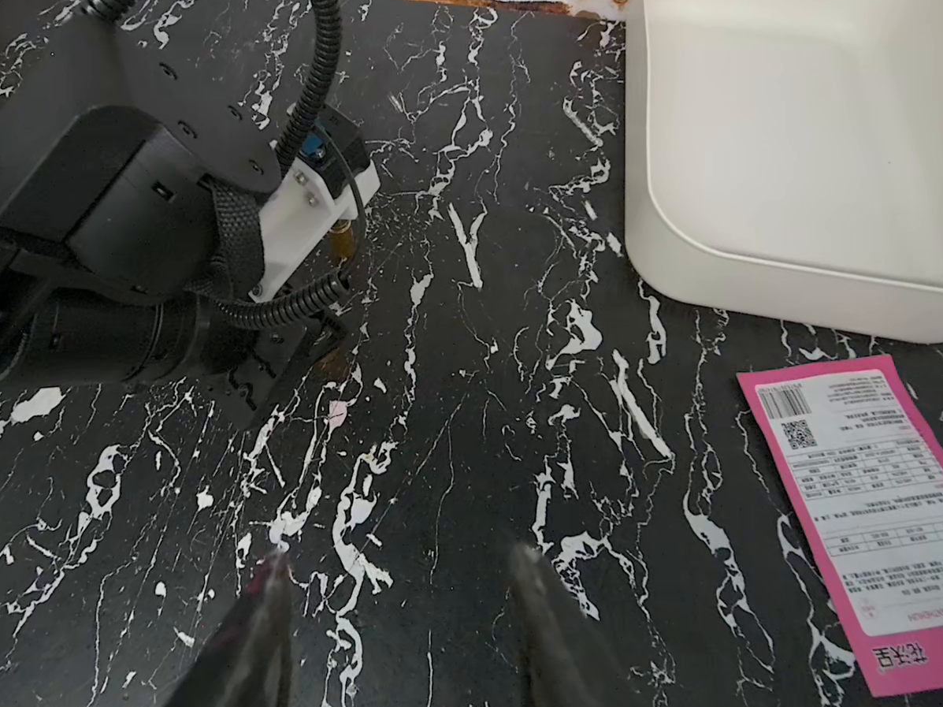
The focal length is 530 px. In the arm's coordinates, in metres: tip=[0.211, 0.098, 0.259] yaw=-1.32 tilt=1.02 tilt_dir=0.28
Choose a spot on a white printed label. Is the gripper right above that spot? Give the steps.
White printed label: at (908, 548)
Where the gripper would land: (429, 614)
Gap right in the picture ~ 0.287 m
Gap up in the picture ~ 0.034 m
Picture right, in the arm's axes = (cos(yaw), sin(yaw)) = (cos(-1.32), sin(-1.32)) = (0.248, -0.969)
Picture up, in the arm's axes = (-sin(yaw), cos(yaw)) = (0.969, 0.248)
Move = gap right * picture right + gap up * picture up = 0.287 * (0.248, -0.969) + 0.034 * (0.969, 0.248) = (0.104, -0.270) m
New position = tip + move = (0.211, 0.098) + (0.104, -0.270) = (0.315, -0.172) m
Length of the move = sqrt(0.104**2 + (-0.270)**2) = 0.289 m
Lined up (within 0.02 m)? 0.289 >= 0.02, so no
